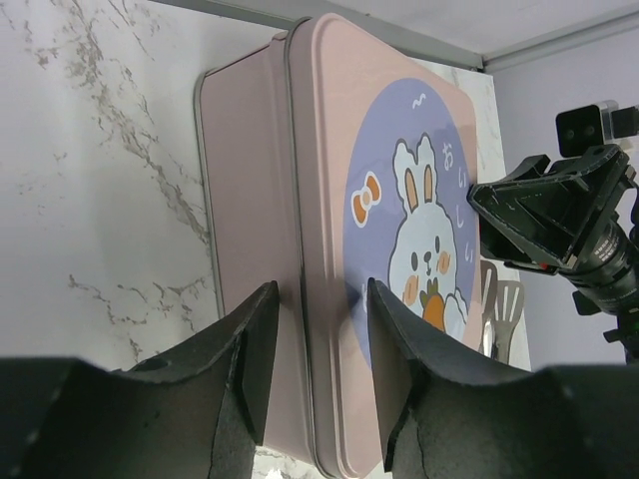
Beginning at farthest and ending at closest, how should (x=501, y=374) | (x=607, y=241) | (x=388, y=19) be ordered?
(x=388, y=19) > (x=607, y=241) > (x=501, y=374)

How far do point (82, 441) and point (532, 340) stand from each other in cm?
83.0

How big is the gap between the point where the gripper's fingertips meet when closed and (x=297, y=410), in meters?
0.048

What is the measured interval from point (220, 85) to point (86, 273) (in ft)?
0.289

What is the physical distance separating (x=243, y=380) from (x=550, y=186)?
0.271 meters

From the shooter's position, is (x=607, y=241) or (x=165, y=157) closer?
(x=165, y=157)

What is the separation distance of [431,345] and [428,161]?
0.139 meters

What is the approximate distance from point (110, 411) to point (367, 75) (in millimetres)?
149

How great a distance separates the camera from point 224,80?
0.157 meters

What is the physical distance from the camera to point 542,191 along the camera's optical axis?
0.274 metres

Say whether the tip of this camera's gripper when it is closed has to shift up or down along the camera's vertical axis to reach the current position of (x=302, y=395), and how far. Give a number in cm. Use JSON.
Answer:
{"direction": "down", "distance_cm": 4.0}

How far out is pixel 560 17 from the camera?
49.5cm

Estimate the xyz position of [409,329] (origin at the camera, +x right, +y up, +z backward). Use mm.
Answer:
(21, -22, -96)

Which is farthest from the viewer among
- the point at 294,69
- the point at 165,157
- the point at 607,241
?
the point at 607,241

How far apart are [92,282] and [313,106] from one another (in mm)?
97

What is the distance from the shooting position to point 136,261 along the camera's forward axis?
14.7cm

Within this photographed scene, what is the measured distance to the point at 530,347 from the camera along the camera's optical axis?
73.9cm

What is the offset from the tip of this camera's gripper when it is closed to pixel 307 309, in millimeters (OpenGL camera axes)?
(-5, -6, 7)

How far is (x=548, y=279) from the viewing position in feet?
2.264

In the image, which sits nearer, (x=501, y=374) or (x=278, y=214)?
(x=501, y=374)

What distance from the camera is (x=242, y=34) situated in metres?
0.197

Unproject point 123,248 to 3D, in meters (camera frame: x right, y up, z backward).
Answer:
(-0.074, -0.003, -0.143)

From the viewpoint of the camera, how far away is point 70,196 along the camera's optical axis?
13.0cm

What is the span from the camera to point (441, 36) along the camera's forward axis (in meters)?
0.455

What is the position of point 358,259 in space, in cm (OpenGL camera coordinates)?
(1.3, -0.7, -15.1)

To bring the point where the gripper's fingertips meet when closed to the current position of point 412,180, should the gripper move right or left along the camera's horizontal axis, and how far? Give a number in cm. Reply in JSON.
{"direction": "right", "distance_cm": 4.4}

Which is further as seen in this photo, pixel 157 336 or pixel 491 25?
pixel 491 25
